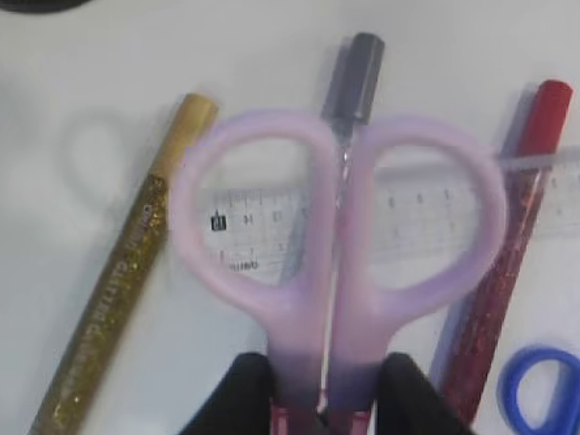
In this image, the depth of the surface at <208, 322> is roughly 8.8 inches.
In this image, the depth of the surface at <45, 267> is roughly 8.7 inches.
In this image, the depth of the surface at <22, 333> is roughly 8.6 inches.
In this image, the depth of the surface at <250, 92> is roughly 9.3 inches.
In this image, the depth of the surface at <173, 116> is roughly 9.2 inches.
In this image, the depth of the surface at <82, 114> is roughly 9.1 inches.
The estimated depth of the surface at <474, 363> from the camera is 8.6 inches.
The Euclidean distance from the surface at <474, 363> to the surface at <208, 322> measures 3.7 inches.
